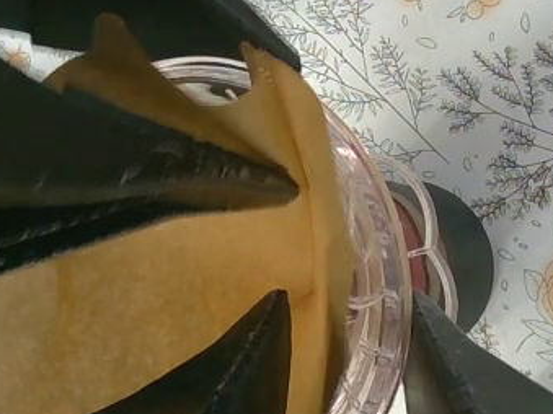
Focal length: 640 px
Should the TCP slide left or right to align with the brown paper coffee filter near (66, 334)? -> left
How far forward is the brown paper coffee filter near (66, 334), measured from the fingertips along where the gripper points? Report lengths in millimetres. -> 5 millimetres
